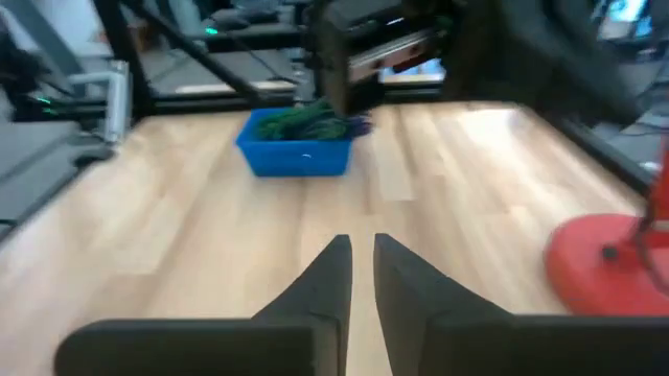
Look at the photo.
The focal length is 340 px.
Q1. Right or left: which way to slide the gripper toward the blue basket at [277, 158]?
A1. Left.

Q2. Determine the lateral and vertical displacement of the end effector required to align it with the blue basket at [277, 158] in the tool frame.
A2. 8.1 cm left, 5.8 cm down.

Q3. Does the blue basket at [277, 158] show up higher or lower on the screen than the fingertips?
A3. Higher.

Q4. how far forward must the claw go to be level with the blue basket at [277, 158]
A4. 31.9 cm.

